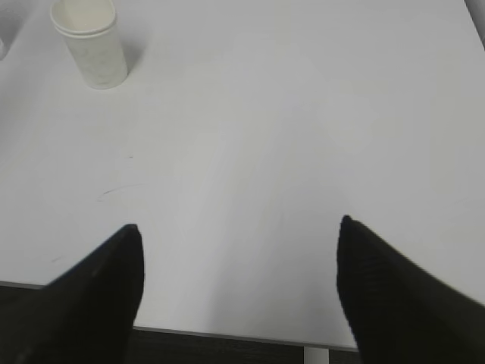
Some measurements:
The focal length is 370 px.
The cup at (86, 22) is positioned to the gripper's left.
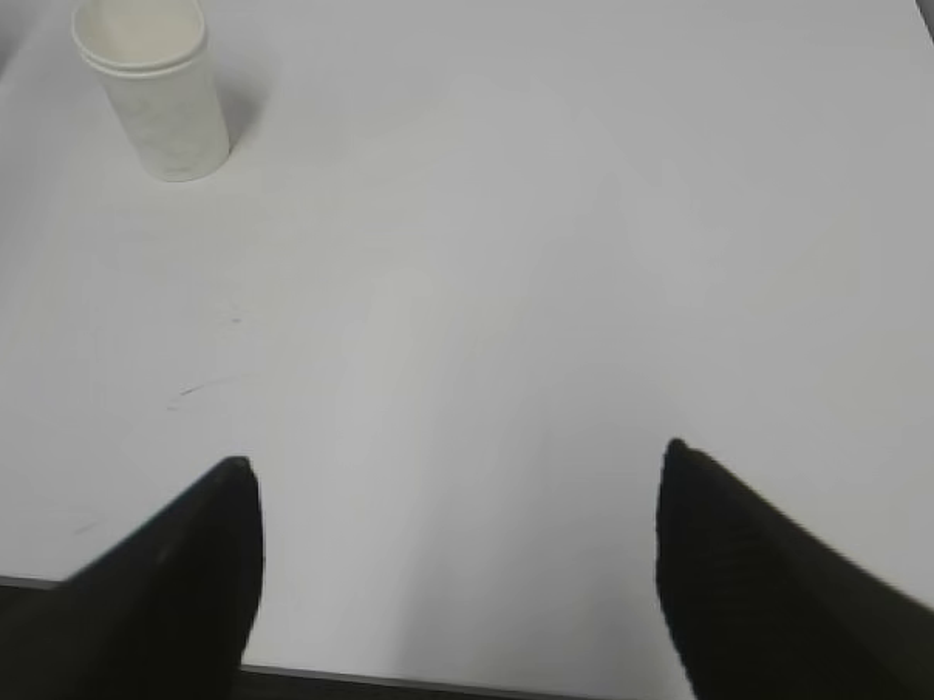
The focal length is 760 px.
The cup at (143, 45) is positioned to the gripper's left.
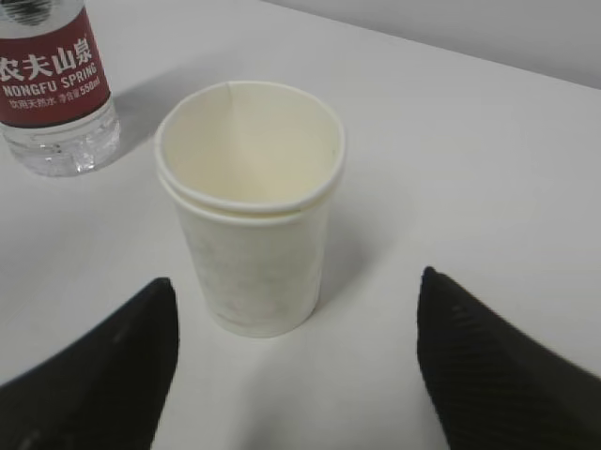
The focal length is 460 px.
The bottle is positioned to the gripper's left.
